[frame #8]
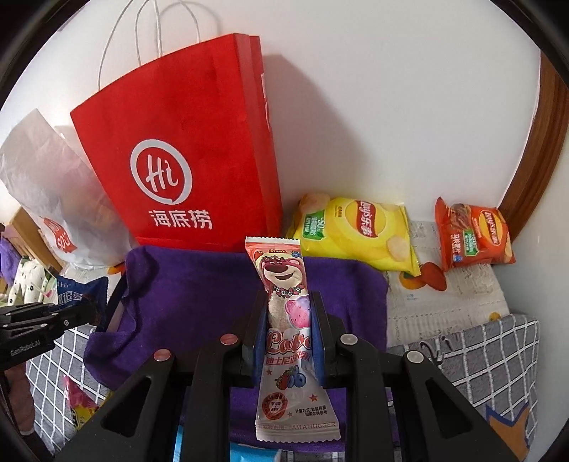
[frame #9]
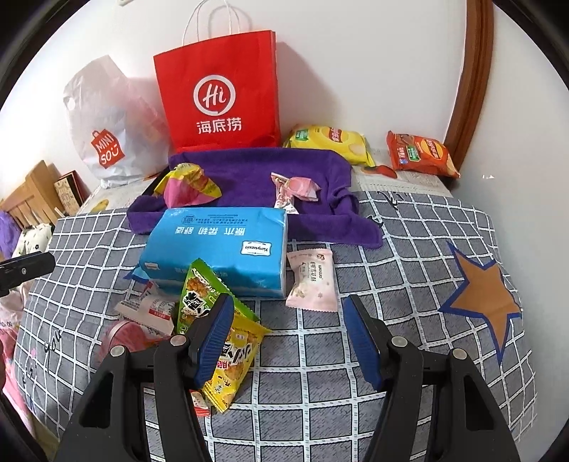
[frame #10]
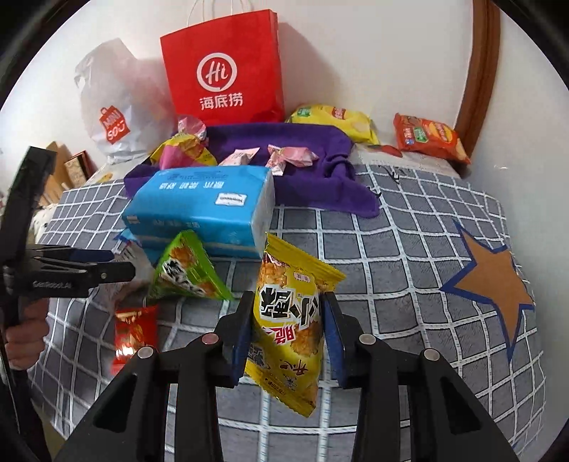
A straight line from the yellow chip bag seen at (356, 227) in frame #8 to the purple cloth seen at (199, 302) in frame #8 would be 22.4 centimetres long.
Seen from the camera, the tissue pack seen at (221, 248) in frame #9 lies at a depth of 19.7 centimetres.
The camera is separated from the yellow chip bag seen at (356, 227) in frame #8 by 27.8 centimetres.
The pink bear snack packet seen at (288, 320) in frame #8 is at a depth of 10.4 centimetres.
